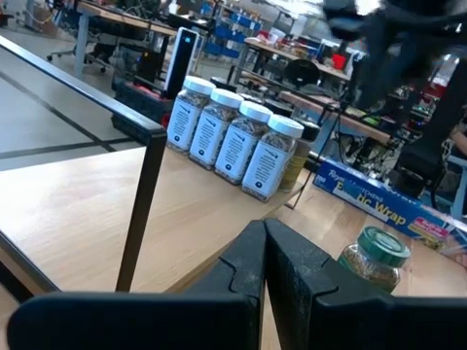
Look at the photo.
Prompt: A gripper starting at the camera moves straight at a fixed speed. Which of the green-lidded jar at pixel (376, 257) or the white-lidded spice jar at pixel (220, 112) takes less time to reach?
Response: the green-lidded jar

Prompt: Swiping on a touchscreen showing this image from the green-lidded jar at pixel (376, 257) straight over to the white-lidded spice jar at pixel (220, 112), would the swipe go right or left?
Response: left

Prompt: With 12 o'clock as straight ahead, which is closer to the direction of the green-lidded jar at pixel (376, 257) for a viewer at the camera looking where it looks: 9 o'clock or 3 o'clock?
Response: 3 o'clock

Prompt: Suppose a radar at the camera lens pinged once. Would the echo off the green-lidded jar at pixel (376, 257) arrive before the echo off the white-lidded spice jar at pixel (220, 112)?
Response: yes

